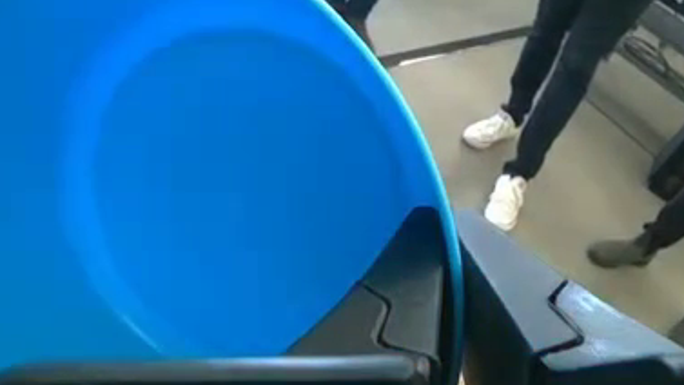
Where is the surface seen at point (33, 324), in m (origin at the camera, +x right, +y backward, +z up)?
(-0.067, -0.138, -0.028)

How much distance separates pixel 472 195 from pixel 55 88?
195.2 cm

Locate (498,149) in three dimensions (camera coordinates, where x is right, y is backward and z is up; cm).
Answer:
(61.1, -225.9, 16.7)

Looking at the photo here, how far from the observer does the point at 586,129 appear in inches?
102.90

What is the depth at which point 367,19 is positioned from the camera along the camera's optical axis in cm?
264.6

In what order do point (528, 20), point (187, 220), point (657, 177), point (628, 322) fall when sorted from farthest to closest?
point (528, 20), point (657, 177), point (187, 220), point (628, 322)

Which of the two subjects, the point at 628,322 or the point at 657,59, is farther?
the point at 657,59

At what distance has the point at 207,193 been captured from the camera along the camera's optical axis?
5.63 inches

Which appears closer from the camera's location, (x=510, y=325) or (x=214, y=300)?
(x=510, y=325)

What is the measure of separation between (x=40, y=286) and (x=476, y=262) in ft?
0.338

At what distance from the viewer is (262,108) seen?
0.439ft

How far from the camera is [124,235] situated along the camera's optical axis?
0.482ft

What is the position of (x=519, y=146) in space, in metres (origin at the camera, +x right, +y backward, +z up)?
(0.614, -1.986, 0.160)

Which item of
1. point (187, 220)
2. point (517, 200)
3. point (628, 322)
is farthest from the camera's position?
point (517, 200)

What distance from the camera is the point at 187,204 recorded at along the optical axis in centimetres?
14.4

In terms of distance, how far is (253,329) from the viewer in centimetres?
14.8

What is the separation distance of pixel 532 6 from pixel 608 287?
7.230 feet

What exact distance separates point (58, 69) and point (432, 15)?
9.786 feet

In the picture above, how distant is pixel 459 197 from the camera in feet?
6.533

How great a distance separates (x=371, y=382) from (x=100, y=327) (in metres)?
0.125

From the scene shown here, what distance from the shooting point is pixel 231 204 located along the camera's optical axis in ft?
0.467

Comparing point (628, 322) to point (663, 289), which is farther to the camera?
point (663, 289)
